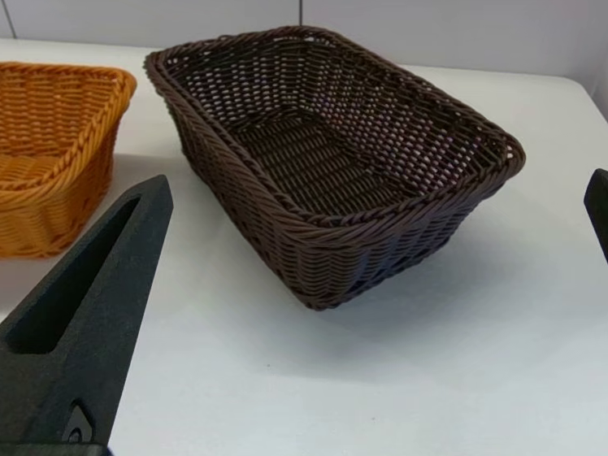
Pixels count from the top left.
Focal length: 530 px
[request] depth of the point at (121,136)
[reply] 538 mm
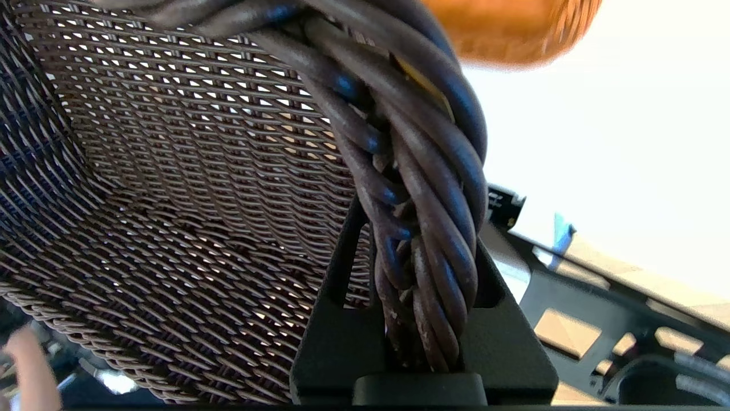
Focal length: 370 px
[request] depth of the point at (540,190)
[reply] 356 mm
